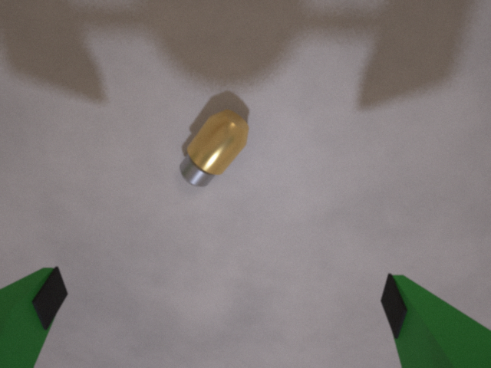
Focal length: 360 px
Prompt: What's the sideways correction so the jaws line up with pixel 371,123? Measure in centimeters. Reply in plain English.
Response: The left/right gap between the gripper fingers and pixel 371,123 measures 6.9cm to the right.

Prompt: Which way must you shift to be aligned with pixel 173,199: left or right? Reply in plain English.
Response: With the gripper as reference, pixel 173,199 sits to the left.

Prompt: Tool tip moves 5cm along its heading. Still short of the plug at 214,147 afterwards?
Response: yes

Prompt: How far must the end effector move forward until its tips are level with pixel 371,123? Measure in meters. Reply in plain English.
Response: The fingertips would draw even with pixel 371,123 after a forward move of 0.085m.

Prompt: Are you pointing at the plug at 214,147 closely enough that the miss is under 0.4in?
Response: no

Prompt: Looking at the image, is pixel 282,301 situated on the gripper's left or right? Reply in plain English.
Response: From the hand's current position, pixel 282,301 is to the right.

